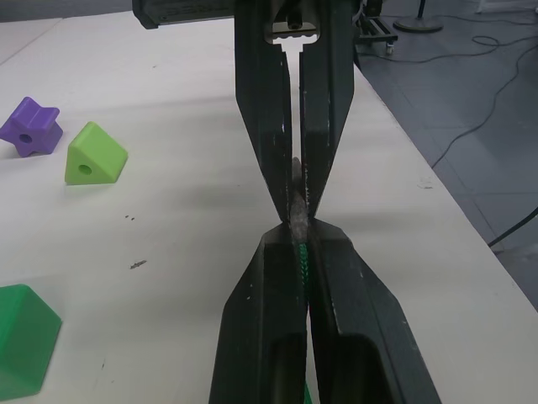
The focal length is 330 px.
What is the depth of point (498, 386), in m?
0.110
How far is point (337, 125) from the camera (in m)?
0.093
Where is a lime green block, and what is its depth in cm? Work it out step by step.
Location: (93, 155)
Edge pixels: (67, 153), (127, 153)
Apparent size = 127 - 67 = 60 px
Physical size ~ 3.7 cm
Depth = focal length * physical size / apparent size = 330 * 3.7 / 60 = 20.4 cm
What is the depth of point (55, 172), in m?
0.221
